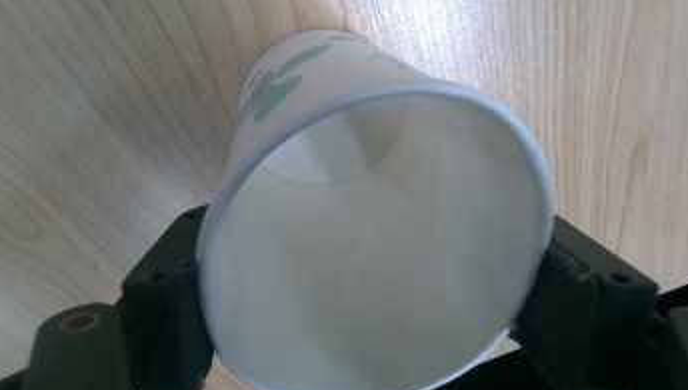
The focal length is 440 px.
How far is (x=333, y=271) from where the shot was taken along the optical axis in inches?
4.29

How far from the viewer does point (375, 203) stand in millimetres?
136

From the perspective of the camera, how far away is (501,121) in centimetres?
6.8

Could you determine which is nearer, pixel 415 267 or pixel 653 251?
pixel 415 267

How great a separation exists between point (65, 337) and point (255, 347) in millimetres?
31

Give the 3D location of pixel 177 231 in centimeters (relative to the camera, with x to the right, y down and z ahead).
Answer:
(-3.3, 0.7, 8.4)

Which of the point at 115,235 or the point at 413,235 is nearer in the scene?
the point at 413,235

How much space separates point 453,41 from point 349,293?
89mm

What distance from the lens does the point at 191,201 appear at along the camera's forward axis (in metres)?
0.155

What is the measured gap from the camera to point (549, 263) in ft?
0.256

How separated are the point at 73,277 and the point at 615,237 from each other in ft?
0.792

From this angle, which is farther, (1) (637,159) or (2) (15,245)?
(1) (637,159)

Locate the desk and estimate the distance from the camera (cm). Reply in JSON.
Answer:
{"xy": [53, 117], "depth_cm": 12.8}

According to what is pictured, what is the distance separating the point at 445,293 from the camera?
0.305ft

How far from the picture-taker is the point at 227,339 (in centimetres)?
7.3

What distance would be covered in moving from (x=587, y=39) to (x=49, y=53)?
16.8 cm

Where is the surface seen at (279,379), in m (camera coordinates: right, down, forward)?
(-0.012, 0.033, 0.077)

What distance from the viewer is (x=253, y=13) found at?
0.408ft
